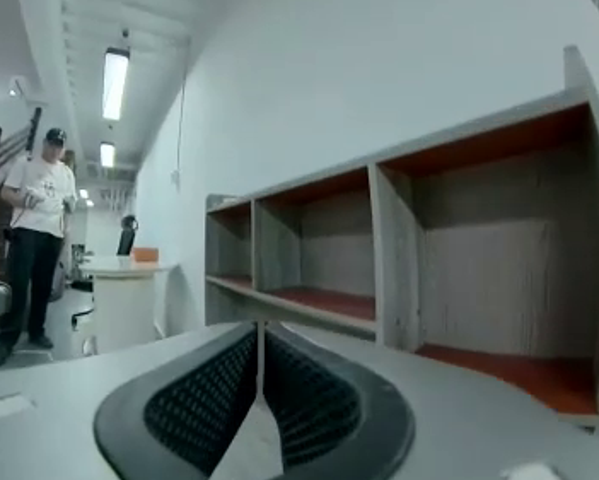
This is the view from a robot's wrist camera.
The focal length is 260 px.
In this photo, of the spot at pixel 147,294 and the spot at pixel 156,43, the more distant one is the spot at pixel 156,43.
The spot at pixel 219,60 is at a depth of 101.1 cm.
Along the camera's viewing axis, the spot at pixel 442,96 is 34.3 cm out.
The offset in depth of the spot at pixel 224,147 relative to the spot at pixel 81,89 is -82.9 cm.
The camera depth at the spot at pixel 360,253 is 47.9 cm.
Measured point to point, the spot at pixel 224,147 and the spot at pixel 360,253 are 73.7 cm apart.
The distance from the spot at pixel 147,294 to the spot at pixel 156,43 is 194.5 cm.
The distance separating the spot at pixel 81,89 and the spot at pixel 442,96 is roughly 312.7 cm.
